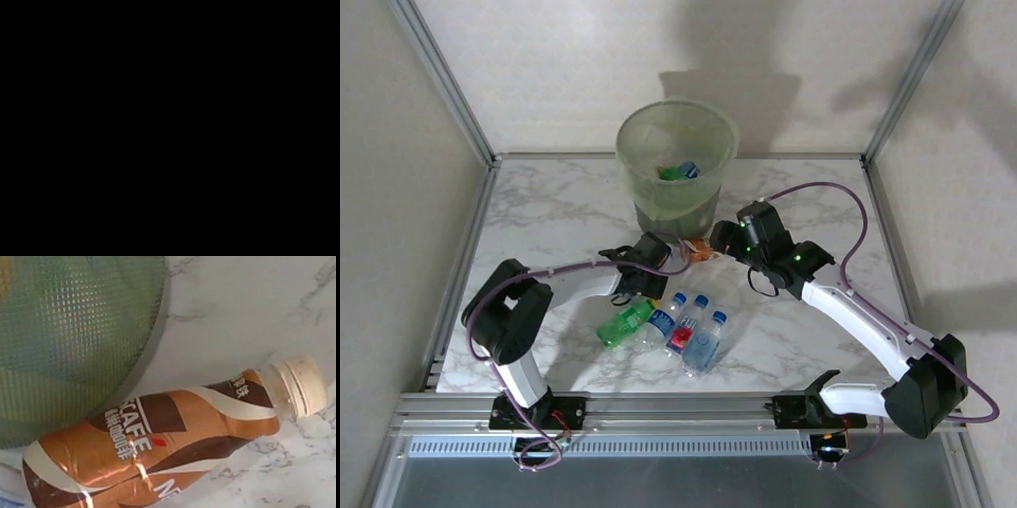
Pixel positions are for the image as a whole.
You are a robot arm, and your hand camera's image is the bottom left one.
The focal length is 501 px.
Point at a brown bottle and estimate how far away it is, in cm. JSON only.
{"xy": [139, 457], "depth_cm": 25.6}
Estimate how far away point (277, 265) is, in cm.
30.4
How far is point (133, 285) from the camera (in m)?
0.280
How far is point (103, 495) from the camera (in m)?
0.259
